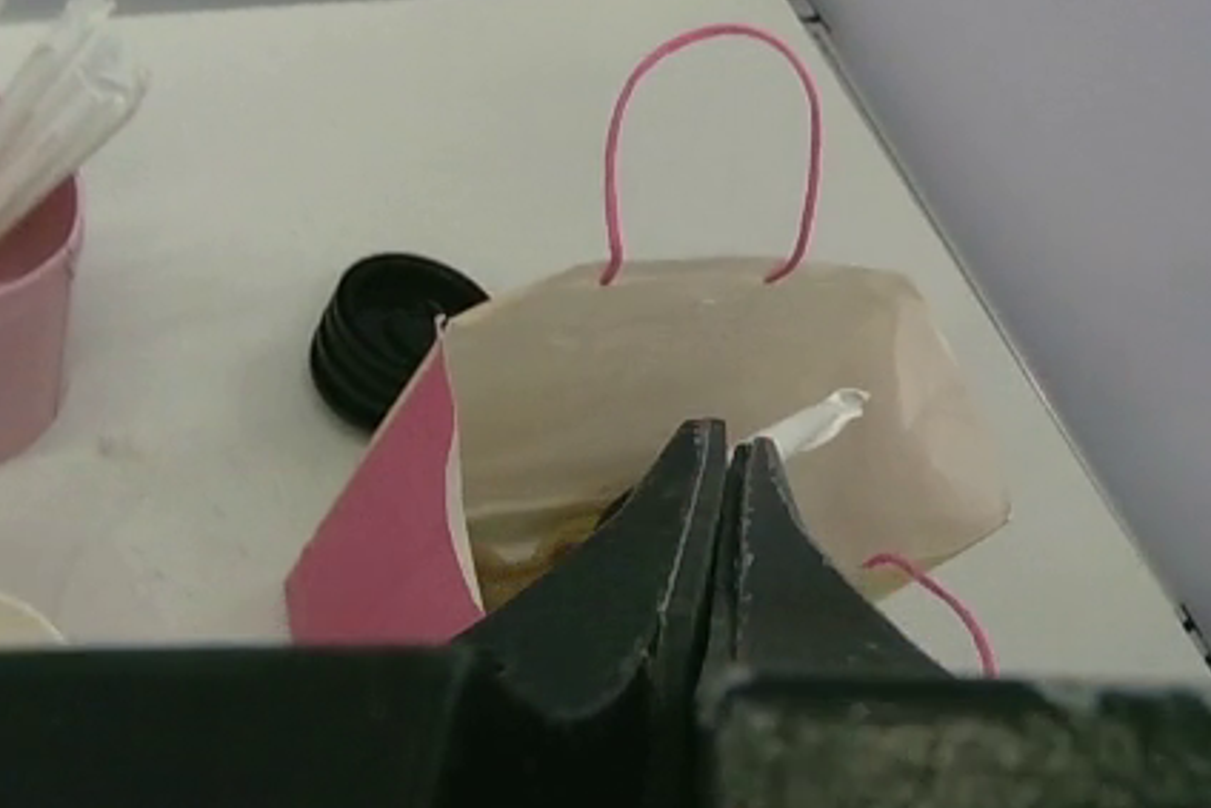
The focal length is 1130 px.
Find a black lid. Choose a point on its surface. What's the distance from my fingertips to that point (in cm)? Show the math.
Where the fingertips would meet: pixel (727, 456), depth ≈ 14.9 cm
Black lid: pixel (375, 335), depth ≈ 58.0 cm
Ahead = object depth − fingertip depth = 58.0 − 14.9 = 43.1 cm
Right of the fingertips ≈ -19.6 cm
Down from the fingertips ≈ -1.3 cm
Total distance = √(ahead² + right² + down²) = √(43.1² + (-19.6)² + (-1.3)²) = 47.4 cm
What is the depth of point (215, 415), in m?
0.568
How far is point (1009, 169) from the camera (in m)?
0.940
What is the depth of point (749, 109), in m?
0.889
